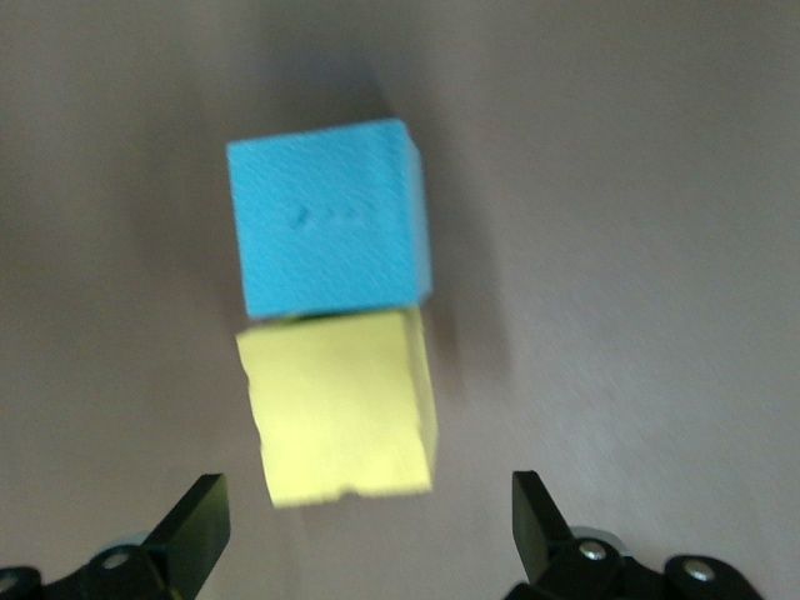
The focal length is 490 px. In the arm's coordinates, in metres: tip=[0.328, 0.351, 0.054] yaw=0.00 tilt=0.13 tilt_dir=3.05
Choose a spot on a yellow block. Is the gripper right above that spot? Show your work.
Yellow block: at (341, 406)
Going straight down, the gripper lands at: (372, 475)
Offset right in the image ≈ -0.010 m
Offset up in the image ≈ 0.024 m
Image right, in the arm's axes = (cos(yaw), sin(yaw)) = (cos(0.00), sin(0.00)) = (1.000, 0.000)
Image up, in the arm's axes = (-sin(yaw), cos(yaw)) = (0.000, 1.000)
Move = offset right * image right + offset up * image up = -0.010 * (1.000, 0.000) + 0.024 * (0.000, 1.000) = (-0.010, 0.024) m
New position = tip + move = (0.328, 0.351) + (-0.010, 0.024) = (0.318, 0.375) m
Distance to move = sqrt((-0.010)^2 + 0.024^2) = 0.026 m
Lined up (within 0.02 m)? 0.026 >= 0.02, so no
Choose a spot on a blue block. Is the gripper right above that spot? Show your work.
Blue block: at (328, 220)
Going straight down, the gripper lands at: (372, 475)
Offset right in the image ≈ -0.012 m
Offset up in the image ≈ 0.086 m
Image right, in the arm's axes = (cos(yaw), sin(yaw)) = (cos(0.00), sin(0.00)) = (1.000, 0.000)
Image up, in the arm's axes = (-sin(yaw), cos(yaw)) = (0.000, 1.000)
Move = offset right * image right + offset up * image up = -0.012 * (1.000, 0.000) + 0.086 * (0.000, 1.000) = (-0.012, 0.086) m
New position = tip + move = (0.328, 0.351) + (-0.012, 0.086) = (0.316, 0.437) m
Distance to move = sqrt((-0.012)^2 + 0.086^2) = 0.087 m
Lined up (within 0.02 m)? 0.087 >= 0.02, so no
